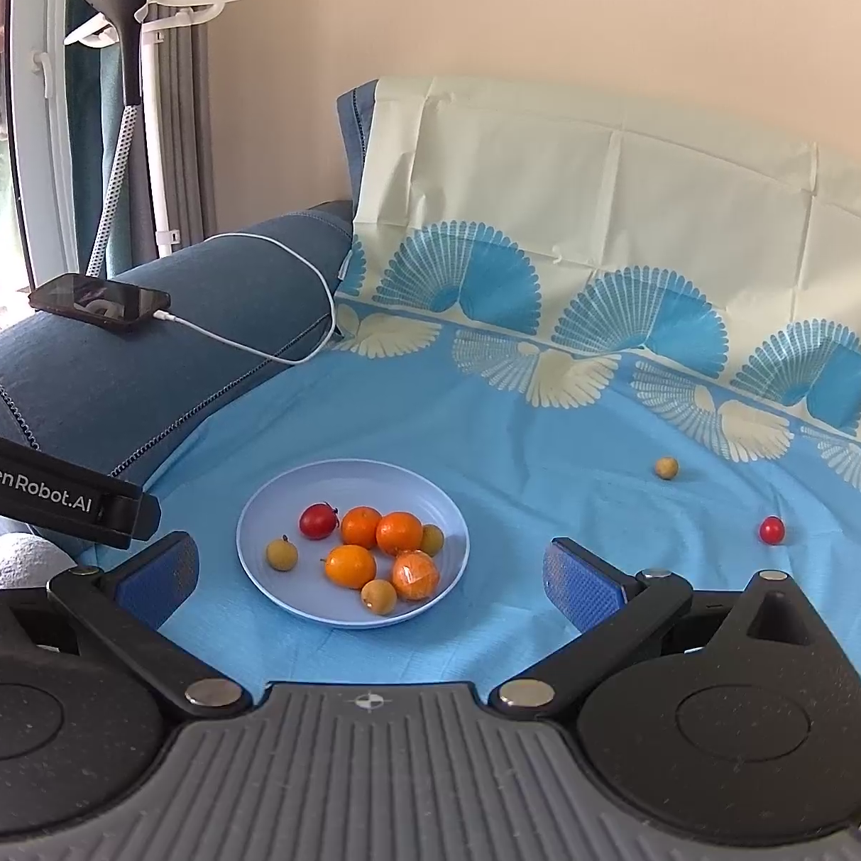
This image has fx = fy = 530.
Prompt: If I add a logo on one half, which half keeps it off the charging phone, left or right?
Response: right

Prompt: In this photo, which edge of the orange near (398,532) faces toward the charging phone: left or right?
Response: left

